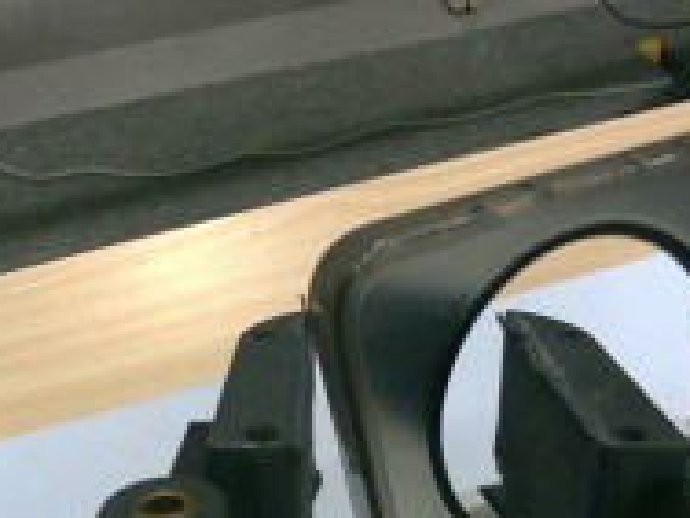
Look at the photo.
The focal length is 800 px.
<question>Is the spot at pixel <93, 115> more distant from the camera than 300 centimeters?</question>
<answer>no</answer>
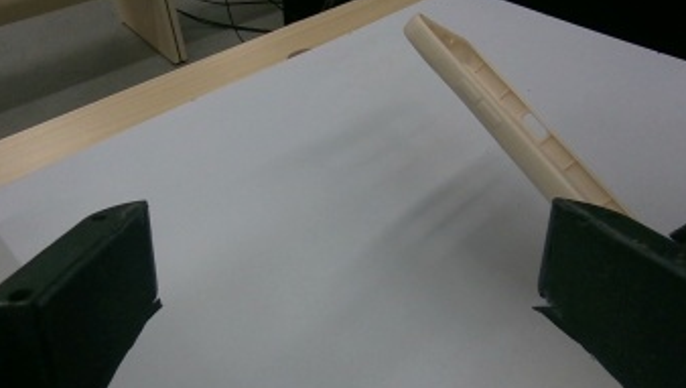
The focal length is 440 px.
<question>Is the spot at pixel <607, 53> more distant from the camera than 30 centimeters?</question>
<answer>yes</answer>
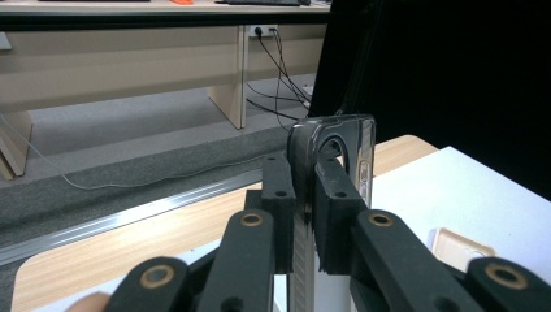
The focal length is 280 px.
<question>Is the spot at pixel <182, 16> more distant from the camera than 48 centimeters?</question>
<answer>yes</answer>
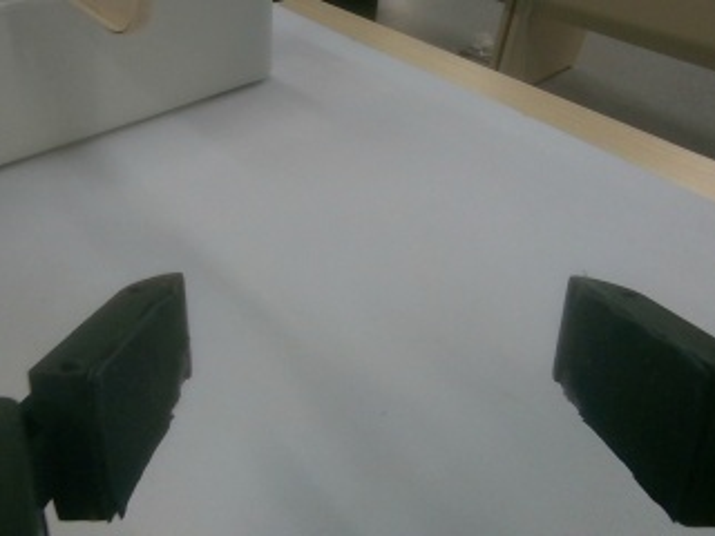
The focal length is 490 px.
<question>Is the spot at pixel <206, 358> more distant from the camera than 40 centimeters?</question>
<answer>no</answer>
